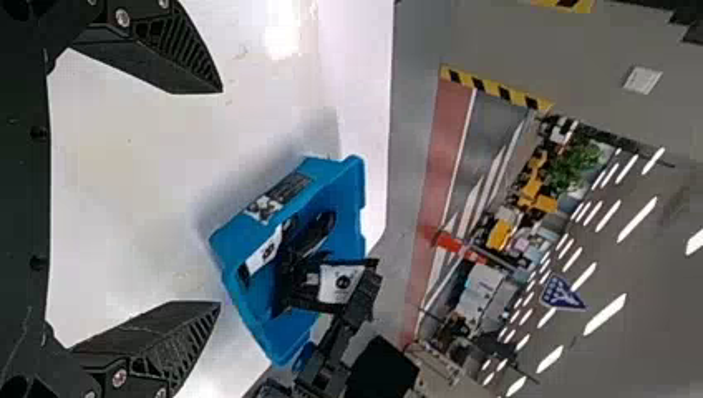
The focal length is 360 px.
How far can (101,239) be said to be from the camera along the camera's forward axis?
0.317m

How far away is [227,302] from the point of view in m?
0.510

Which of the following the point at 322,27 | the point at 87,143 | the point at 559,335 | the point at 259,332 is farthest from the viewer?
the point at 559,335

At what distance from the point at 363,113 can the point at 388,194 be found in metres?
2.398

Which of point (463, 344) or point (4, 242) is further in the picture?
point (463, 344)

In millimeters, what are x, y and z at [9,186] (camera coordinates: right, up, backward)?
(-78, 3, -81)

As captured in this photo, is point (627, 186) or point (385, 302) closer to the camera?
point (385, 302)

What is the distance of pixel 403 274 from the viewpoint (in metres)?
4.439

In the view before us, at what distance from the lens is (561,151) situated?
9.262 metres

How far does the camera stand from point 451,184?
4371 millimetres

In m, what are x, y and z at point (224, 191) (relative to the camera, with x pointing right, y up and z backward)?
(-0.146, 0.007, -0.411)

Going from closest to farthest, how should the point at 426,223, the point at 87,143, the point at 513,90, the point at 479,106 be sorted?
the point at 87,143
the point at 513,90
the point at 479,106
the point at 426,223

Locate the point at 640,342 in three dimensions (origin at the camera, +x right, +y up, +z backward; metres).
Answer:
(3.151, -1.583, -3.877)

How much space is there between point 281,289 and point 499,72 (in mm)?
2324

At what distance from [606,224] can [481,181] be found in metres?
3.039

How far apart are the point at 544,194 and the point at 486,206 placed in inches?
123.94

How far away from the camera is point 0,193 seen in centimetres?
8.0

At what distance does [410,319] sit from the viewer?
6.377m

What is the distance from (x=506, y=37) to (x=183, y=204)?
2.356 m

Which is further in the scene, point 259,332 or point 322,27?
point 259,332

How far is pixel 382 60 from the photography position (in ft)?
1.797

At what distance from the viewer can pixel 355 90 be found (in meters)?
0.527

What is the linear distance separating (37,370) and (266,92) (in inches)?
13.61
